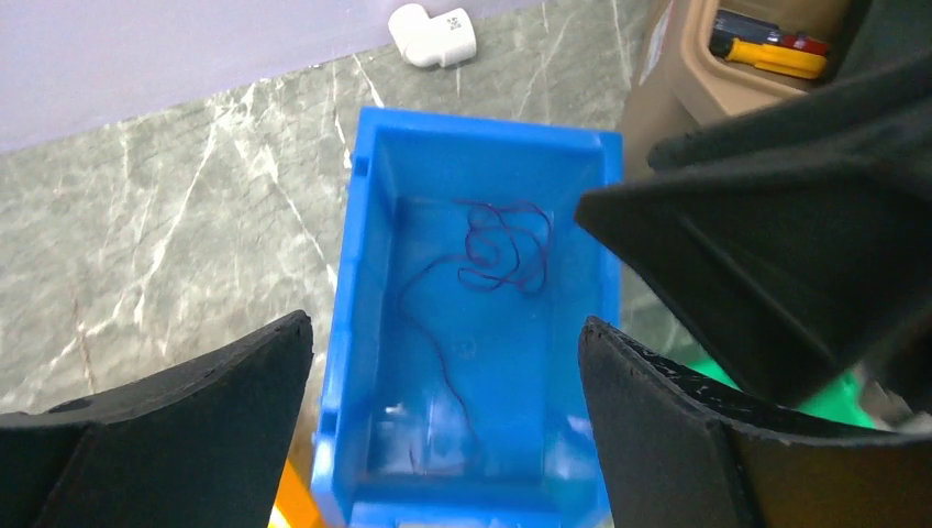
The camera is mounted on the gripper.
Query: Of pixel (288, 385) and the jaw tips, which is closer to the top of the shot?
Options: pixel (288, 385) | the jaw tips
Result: the jaw tips
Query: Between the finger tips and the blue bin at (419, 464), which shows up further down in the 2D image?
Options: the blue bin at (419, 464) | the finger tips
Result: the blue bin at (419, 464)
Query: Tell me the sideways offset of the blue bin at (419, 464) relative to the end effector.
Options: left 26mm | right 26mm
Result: left 26mm
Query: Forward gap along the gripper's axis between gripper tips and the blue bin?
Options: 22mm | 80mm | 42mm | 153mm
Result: 22mm
